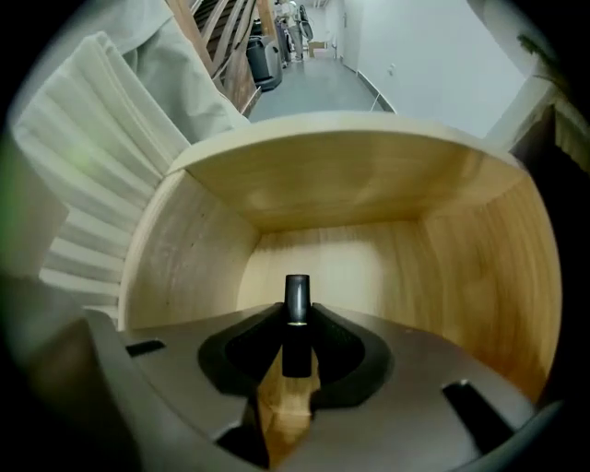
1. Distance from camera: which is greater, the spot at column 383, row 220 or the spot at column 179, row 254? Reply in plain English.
My answer is the spot at column 383, row 220.
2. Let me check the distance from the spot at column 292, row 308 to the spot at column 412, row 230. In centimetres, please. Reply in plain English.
roughly 14 cm
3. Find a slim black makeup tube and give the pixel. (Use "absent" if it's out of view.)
column 297, row 294
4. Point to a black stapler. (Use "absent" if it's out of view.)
absent
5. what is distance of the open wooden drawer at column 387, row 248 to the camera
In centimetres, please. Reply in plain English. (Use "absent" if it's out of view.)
I'd say 12 cm.
